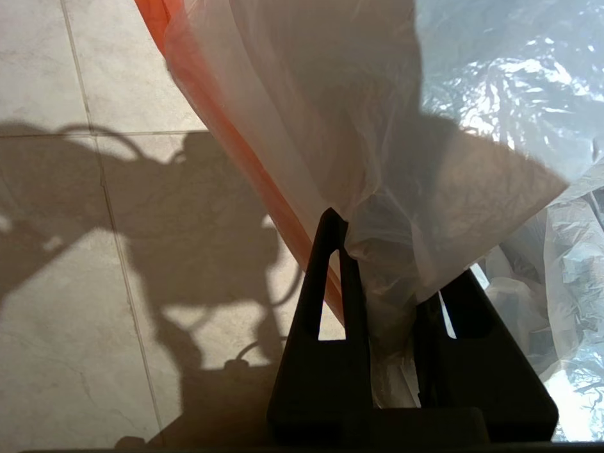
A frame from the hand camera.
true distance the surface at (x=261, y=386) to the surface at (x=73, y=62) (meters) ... 0.378
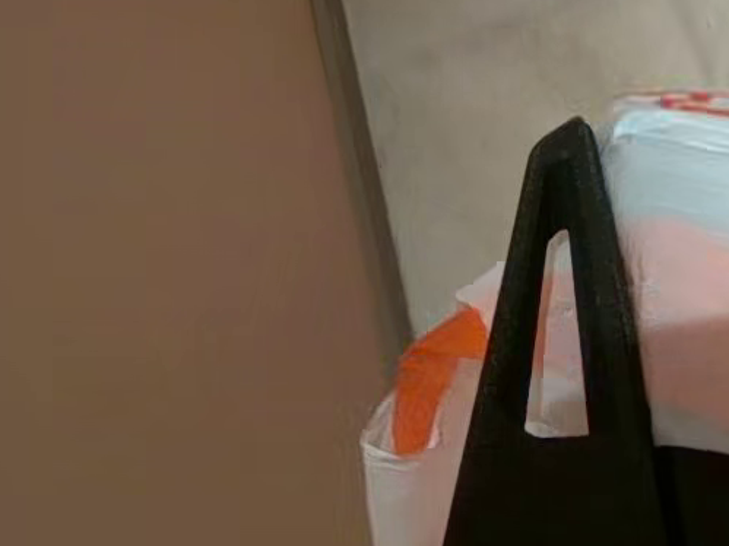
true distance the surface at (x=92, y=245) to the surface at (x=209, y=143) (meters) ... 0.153
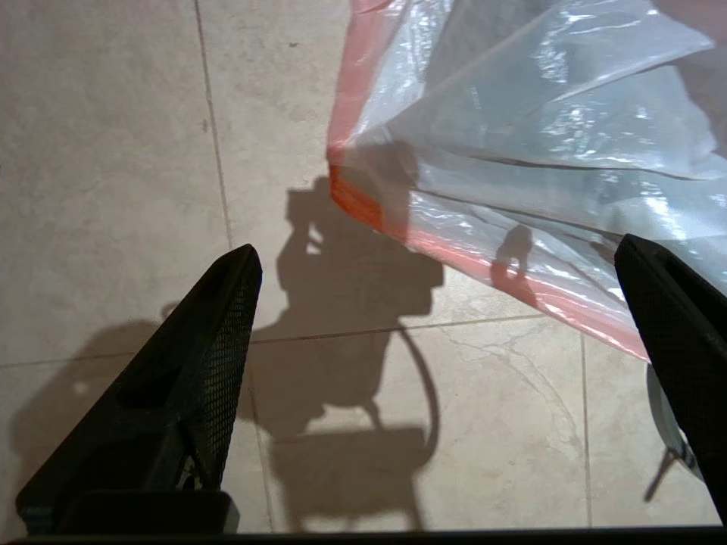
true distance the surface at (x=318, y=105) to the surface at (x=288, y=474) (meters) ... 0.342
